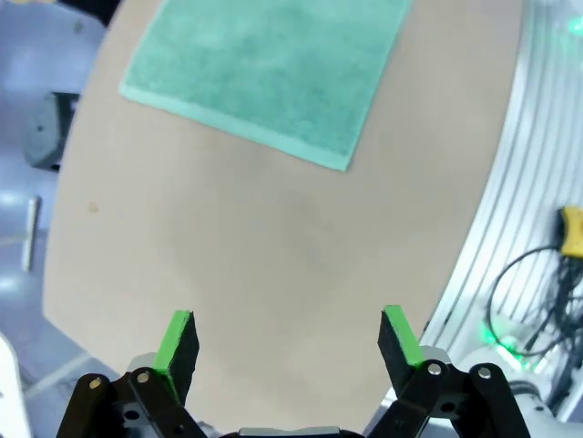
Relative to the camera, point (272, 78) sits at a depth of 37.8 cm.
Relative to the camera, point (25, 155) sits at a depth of 103.3 cm.
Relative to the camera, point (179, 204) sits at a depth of 41.4 cm.
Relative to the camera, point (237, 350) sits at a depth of 42.0 cm.
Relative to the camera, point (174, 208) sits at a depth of 41.6 cm.
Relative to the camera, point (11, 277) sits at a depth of 165.0 cm.
